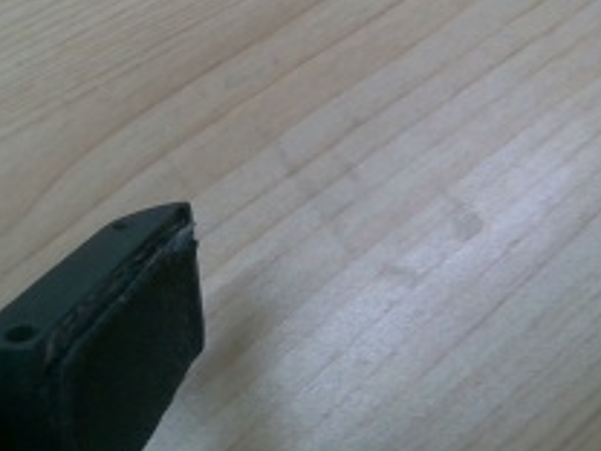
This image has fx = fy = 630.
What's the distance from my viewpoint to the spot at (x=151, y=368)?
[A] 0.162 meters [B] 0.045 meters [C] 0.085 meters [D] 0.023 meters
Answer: C
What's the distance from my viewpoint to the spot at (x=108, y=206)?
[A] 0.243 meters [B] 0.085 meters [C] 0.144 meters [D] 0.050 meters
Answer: C
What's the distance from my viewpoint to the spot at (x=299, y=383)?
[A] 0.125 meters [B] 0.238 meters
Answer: A
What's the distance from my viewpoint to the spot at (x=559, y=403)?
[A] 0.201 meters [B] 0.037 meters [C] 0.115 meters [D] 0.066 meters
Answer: C
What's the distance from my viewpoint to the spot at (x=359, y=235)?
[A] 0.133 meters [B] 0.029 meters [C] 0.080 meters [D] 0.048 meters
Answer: A
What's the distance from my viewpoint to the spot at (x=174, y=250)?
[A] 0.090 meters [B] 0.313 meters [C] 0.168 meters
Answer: A
